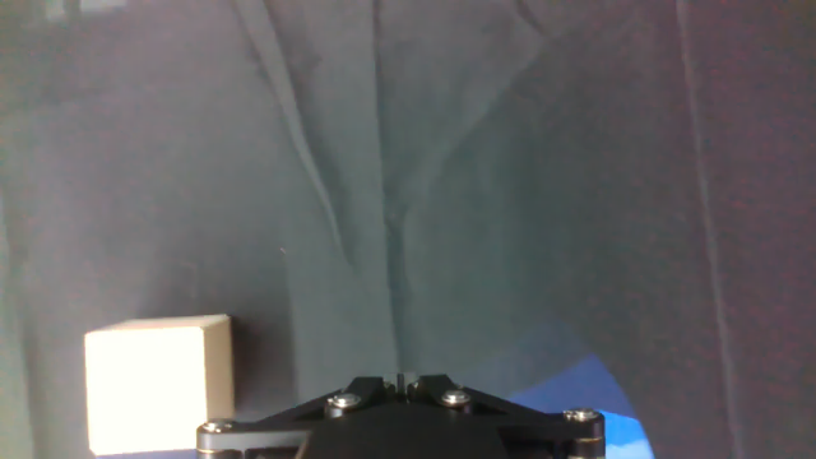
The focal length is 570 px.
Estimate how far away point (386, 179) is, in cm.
37.5
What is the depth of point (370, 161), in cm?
37.5
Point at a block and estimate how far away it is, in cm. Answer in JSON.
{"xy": [157, 358], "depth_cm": 30.6}
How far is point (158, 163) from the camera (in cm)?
36.7
